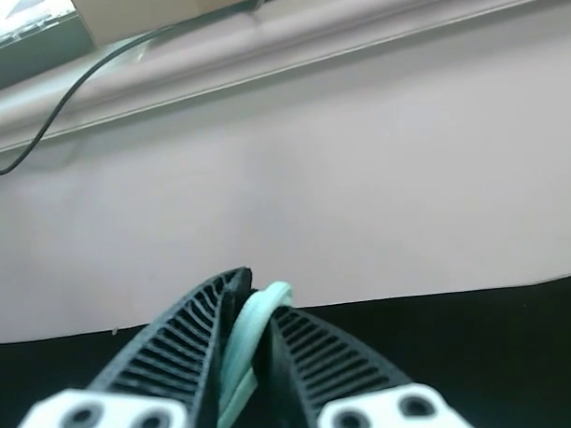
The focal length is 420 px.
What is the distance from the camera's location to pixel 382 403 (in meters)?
0.078

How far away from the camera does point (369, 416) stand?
0.247ft

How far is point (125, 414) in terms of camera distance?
73mm

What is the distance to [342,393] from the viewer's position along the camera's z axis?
86 millimetres

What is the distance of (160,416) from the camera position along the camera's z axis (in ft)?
0.242
